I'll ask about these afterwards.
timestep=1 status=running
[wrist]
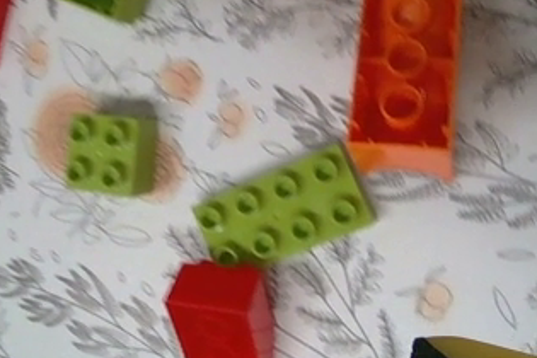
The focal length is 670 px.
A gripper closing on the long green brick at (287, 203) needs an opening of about 3cm.
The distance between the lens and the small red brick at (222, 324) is 23cm.
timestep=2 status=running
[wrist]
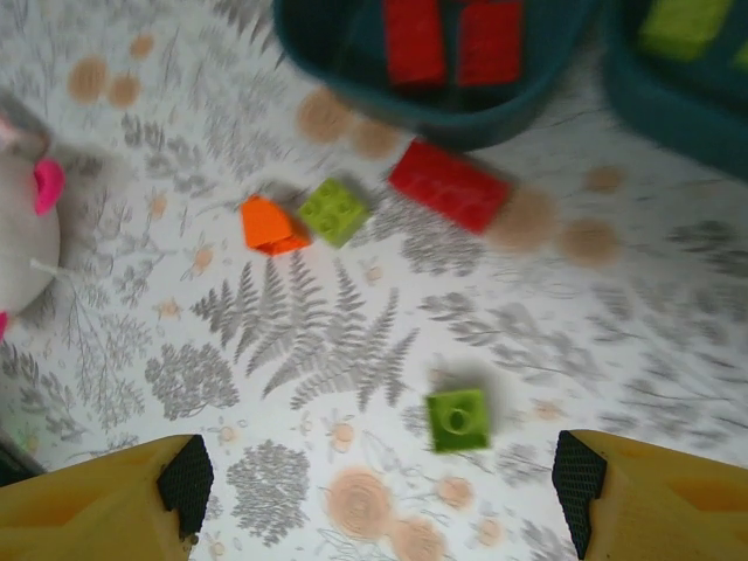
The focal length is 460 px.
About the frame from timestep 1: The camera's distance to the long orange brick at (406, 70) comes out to 22cm.
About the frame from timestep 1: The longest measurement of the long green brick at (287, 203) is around 6cm.
